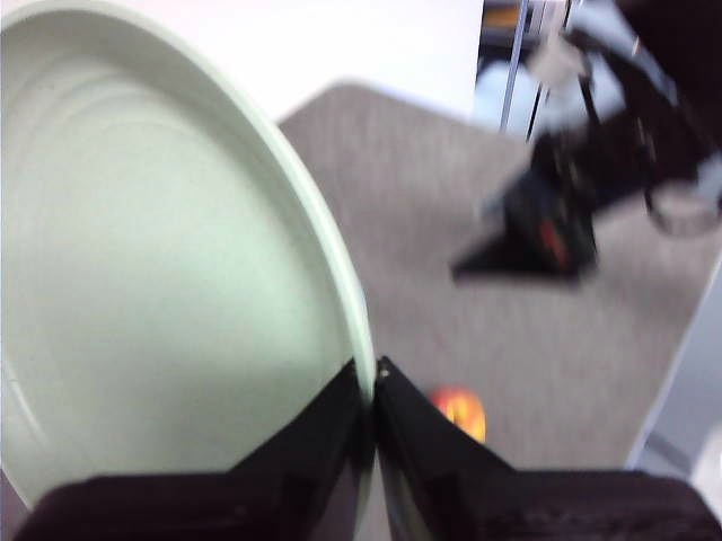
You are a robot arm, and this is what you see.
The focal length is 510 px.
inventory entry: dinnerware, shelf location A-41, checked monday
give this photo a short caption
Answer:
close-up over a grey tabletop
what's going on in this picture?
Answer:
a pale green plate fills the left side in front of dark gripper fingers, with a small red and yellow round object and a blurry black thing on a grey surface behind it.
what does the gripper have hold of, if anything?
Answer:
a pale green plate
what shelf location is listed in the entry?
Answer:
A-41
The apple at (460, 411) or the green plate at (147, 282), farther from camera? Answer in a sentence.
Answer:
Between the apple at (460, 411) and the green plate at (147, 282), the object deeper in the scene is the apple.
